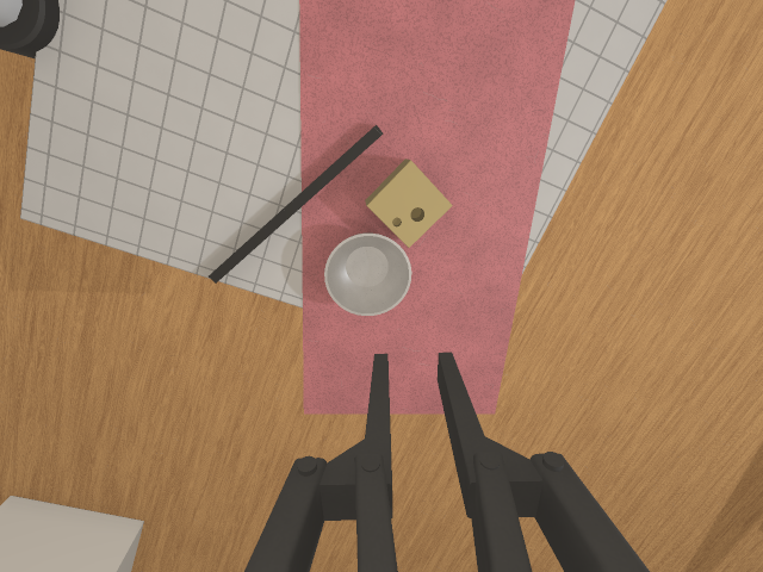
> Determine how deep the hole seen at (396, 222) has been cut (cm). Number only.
0.8
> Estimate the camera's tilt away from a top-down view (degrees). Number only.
21
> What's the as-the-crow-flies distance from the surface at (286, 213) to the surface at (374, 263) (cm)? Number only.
11.8
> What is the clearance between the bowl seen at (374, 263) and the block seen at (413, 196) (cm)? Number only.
0.6
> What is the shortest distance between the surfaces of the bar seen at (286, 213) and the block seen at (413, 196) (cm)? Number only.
3.6
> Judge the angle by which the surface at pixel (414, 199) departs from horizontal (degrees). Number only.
0
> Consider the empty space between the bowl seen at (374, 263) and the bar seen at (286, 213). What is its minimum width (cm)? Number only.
5.8
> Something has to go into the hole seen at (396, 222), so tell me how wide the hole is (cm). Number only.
1.0
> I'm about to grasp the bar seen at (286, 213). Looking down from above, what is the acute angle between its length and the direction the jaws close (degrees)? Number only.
38
